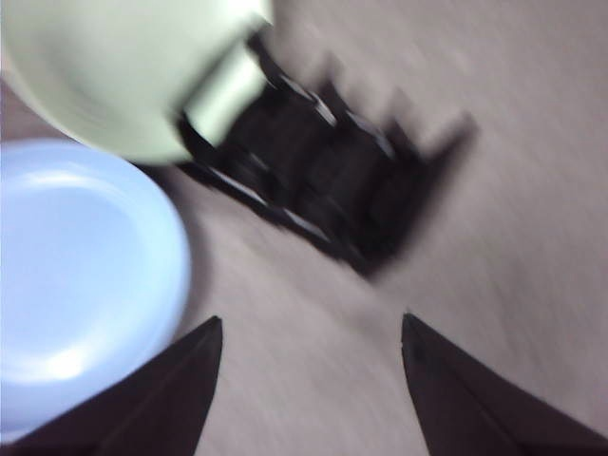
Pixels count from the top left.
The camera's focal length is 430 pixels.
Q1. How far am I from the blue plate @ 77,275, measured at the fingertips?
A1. 24.6 cm.

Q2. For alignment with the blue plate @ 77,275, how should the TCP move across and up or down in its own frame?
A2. Left: 16.6 cm, down: 7.1 cm.

